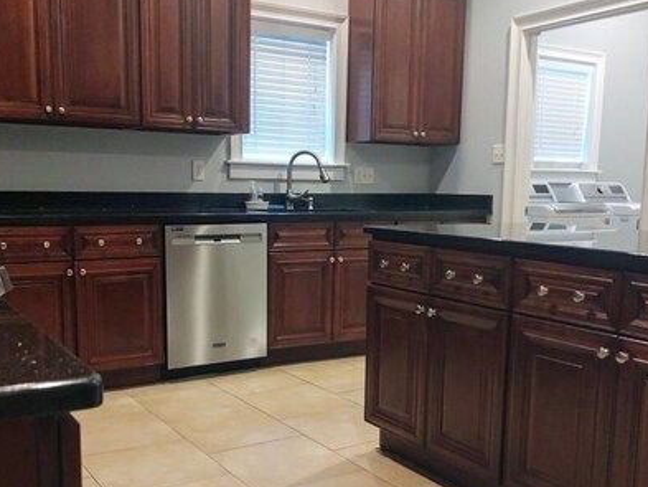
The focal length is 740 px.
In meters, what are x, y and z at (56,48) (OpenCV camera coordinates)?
(-1.32, -0.96, 3.72)

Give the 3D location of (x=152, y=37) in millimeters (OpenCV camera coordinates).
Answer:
(-901, -1076, 3967)

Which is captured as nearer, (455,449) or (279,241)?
(455,449)

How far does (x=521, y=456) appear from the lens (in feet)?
7.39

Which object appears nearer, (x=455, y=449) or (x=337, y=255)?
(x=455, y=449)

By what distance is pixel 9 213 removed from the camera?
3.58 m

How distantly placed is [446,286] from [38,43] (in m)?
2.42

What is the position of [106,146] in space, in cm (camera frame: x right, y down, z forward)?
(-122, -54, 420)

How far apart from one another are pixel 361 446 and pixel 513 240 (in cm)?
117

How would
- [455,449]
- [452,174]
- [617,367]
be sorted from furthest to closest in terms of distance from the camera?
1. [452,174]
2. [455,449]
3. [617,367]

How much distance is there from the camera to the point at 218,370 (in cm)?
412

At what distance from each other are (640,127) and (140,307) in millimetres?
4497

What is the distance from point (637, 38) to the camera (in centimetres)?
623

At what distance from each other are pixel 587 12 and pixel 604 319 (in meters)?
2.96

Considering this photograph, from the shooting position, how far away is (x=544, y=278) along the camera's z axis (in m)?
2.17

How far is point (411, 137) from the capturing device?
506cm

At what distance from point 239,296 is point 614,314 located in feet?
7.95

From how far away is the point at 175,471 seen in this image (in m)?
2.70

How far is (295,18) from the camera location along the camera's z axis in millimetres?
4848

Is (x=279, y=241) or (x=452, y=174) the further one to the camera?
(x=452, y=174)

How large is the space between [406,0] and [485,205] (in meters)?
1.44

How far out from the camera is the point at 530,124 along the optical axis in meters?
4.90

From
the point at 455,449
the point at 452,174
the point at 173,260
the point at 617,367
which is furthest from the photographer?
the point at 452,174
